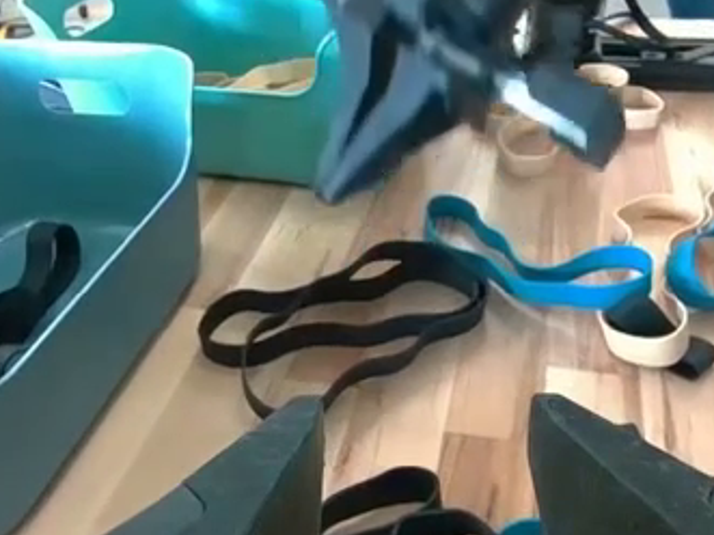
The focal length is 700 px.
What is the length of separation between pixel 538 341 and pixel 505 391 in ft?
0.13

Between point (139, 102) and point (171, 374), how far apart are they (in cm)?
16.0

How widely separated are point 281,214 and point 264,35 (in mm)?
219

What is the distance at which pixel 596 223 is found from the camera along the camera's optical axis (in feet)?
1.43

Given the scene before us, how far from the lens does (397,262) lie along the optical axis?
0.40 meters

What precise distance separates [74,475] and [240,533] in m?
0.28

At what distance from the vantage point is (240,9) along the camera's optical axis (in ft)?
1.99

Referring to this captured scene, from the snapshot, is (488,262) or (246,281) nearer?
(488,262)

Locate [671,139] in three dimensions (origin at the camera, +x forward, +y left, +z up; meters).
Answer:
(0.518, -0.234, 0.095)

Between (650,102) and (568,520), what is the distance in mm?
525

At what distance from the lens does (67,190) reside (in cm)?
45.2

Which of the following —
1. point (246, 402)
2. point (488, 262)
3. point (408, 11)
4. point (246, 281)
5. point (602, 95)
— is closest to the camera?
point (602, 95)

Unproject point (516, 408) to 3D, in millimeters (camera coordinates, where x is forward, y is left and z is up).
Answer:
(319, -74, -65)

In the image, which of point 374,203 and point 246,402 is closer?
point 246,402

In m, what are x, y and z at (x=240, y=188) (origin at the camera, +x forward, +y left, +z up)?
(0.499, 0.082, 0.055)

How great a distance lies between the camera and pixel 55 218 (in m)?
0.46

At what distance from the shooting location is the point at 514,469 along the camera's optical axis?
29.2 cm

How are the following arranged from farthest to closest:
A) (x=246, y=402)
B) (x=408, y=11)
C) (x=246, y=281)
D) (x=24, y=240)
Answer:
(x=24, y=240)
(x=246, y=281)
(x=246, y=402)
(x=408, y=11)

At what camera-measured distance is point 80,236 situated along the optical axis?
0.45 metres

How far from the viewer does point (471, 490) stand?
285mm

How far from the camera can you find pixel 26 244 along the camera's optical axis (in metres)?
0.40

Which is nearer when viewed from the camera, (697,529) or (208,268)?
(697,529)

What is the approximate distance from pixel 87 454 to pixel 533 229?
0.932 ft
